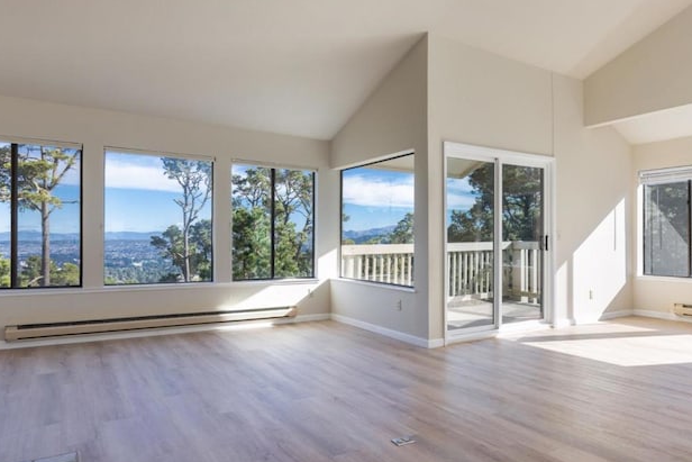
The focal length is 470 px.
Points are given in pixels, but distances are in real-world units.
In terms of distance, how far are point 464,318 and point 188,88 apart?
3899mm

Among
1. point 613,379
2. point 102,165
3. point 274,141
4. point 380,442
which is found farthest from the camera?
point 274,141

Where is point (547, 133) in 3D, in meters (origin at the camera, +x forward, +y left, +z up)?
(5.73, -2.49, 1.20)

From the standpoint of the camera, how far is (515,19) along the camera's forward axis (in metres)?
4.68

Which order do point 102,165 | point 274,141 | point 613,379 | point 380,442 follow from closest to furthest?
1. point 380,442
2. point 613,379
3. point 102,165
4. point 274,141

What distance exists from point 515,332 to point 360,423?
322 cm

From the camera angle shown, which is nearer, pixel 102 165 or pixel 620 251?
pixel 102 165

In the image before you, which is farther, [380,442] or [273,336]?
[273,336]

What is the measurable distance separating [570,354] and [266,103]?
13.8ft

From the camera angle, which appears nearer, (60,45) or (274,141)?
(60,45)

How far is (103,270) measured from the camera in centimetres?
519

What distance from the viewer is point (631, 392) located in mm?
3418

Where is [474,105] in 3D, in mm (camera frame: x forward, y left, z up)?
(5091, -1409, 1378)

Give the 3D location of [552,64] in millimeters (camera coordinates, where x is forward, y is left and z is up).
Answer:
(5608, -2489, 2007)

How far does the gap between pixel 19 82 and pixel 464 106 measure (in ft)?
14.7

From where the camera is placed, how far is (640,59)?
17.9 feet

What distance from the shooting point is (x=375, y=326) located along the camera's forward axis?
554cm

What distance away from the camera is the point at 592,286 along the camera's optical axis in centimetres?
616

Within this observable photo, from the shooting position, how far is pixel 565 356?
4432mm

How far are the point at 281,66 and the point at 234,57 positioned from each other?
0.50m

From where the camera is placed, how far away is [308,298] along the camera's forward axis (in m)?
6.34

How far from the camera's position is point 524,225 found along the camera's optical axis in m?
5.61

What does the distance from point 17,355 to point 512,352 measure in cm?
481
